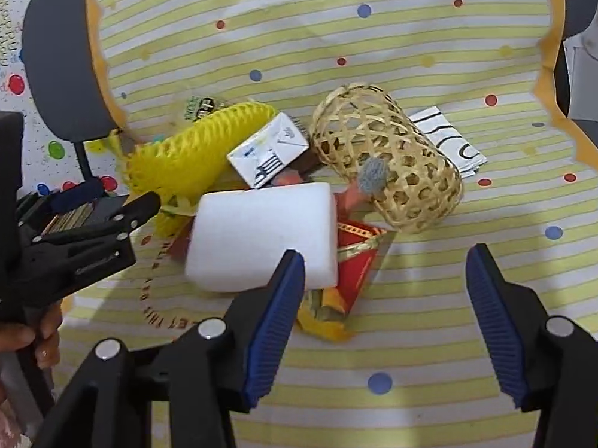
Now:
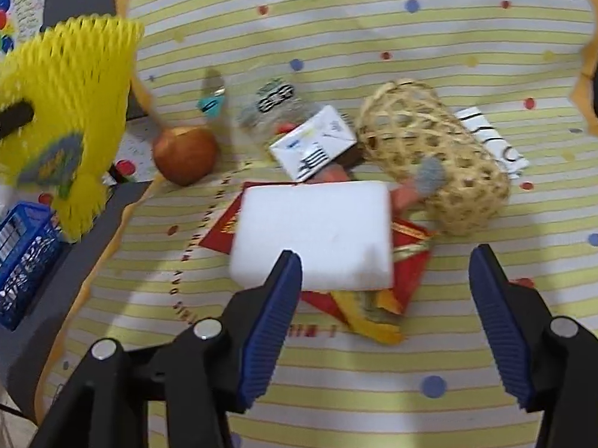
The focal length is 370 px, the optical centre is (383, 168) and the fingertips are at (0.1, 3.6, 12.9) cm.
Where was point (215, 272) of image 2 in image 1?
[180, 277]
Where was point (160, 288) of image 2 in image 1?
[132, 294]
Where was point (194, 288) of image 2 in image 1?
[161, 293]
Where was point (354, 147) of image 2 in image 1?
[307, 152]
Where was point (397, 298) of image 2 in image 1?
[343, 296]
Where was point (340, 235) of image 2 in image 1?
[285, 236]
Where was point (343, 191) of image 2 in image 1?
[290, 195]
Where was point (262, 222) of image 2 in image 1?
[218, 228]
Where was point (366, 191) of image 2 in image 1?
[310, 194]
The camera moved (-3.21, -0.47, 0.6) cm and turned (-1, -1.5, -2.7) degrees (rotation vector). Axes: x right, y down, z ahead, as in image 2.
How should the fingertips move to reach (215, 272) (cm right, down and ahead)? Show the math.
Same point in image 1: (180, 277)
Lens distortion: too large to triangulate
Depth by eye ≈ 27.5 cm
Right of the camera ≈ -13.9 cm
Down from the camera ≈ 8.6 cm
Offset = (right, down, depth) - fingertips = (-13.9, 8.6, 27.5) - (0.1, 3.6, 12.9) = (-14.0, 5.0, 14.6) cm
Between the fingers? no
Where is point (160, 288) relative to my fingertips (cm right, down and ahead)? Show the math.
Same point in image 1: (132, 294)
Lens distortion: too large to triangulate
Depth by eye ≈ 27.1 cm
Right of the camera ≈ -19.7 cm
Down from the camera ≈ 10.6 cm
Offset = (right, down, depth) - fingertips = (-19.7, 10.6, 27.1) - (0.1, 3.6, 12.9) = (-19.8, 7.0, 14.2) cm
Between the fingers? no
